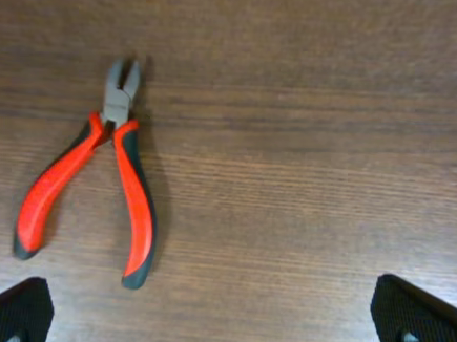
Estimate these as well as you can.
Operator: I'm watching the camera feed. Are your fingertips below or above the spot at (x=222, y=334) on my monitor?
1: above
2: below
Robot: 1
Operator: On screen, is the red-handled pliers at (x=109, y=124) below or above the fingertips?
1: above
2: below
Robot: 1
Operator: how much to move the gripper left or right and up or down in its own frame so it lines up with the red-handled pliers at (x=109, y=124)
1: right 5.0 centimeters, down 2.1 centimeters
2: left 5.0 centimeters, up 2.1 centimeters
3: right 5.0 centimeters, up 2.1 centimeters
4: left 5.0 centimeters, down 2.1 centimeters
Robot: 2
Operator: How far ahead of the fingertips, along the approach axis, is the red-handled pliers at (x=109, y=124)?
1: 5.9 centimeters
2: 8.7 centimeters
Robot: 2
